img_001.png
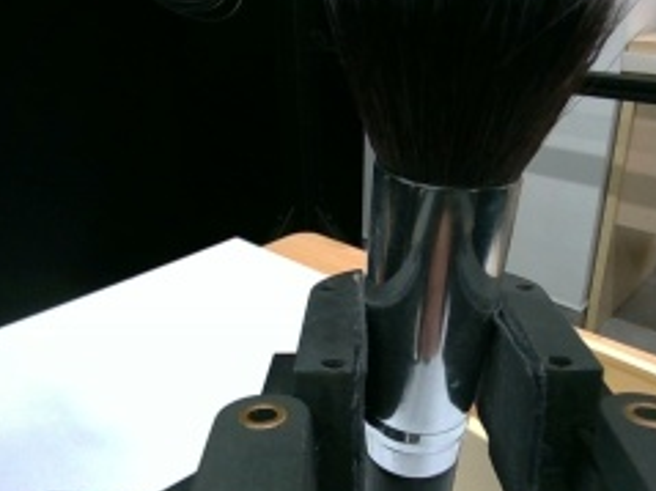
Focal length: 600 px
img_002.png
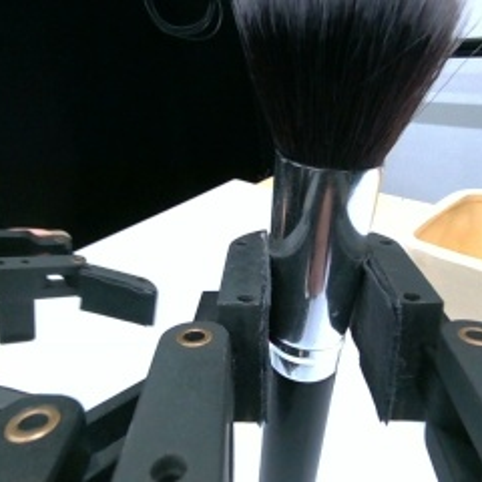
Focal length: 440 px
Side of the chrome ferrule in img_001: right.
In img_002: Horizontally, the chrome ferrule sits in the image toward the right.
